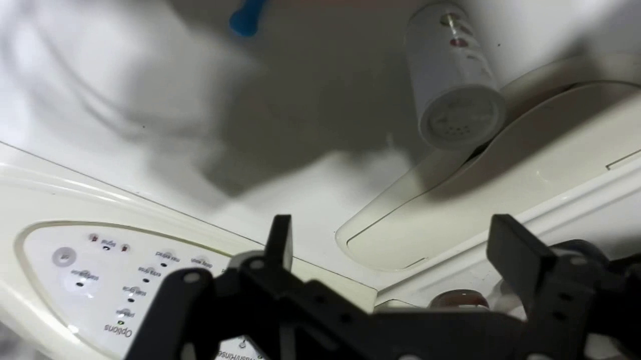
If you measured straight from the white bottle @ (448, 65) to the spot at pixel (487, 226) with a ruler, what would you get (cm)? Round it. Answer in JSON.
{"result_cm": 25}
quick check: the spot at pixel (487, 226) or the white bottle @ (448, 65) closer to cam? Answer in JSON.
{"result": "white bottle @ (448, 65)"}
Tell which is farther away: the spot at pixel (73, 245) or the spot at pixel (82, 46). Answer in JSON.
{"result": "spot at pixel (73, 245)"}
